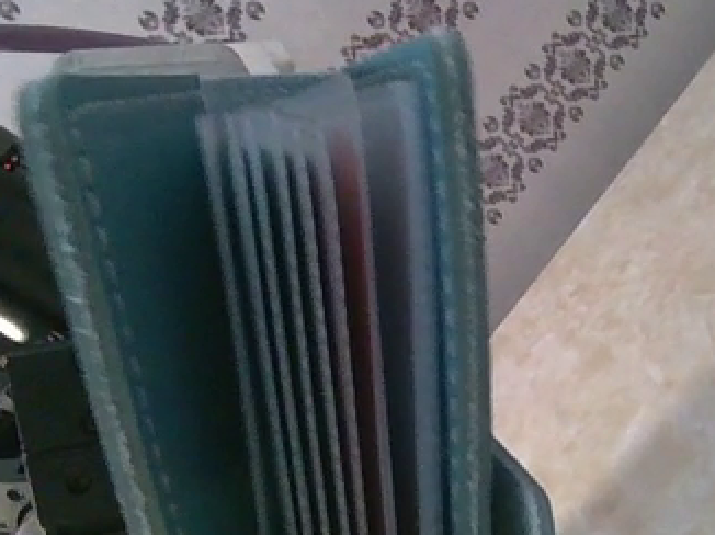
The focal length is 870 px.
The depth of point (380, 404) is 9 centimeters.
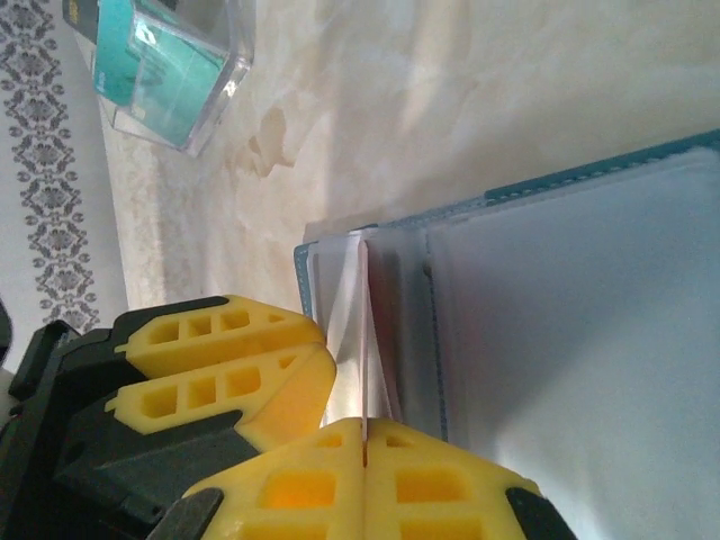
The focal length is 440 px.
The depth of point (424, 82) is 12 centimeters.
